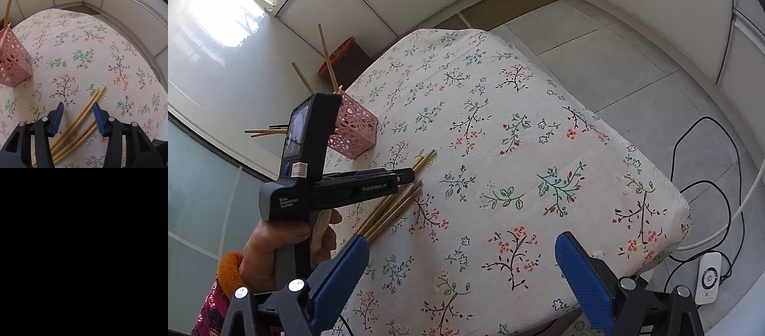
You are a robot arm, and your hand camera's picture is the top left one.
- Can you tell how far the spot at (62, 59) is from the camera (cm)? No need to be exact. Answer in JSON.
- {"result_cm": 15}
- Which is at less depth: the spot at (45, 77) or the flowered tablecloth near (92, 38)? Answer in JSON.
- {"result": "spot at (45, 77)"}
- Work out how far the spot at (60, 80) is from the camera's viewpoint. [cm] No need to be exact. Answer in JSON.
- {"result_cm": 14}
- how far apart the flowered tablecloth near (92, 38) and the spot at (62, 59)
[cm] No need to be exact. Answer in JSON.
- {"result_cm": 9}
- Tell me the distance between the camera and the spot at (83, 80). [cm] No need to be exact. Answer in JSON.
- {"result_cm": 14}
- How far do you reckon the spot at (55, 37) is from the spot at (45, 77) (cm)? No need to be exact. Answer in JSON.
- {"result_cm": 11}
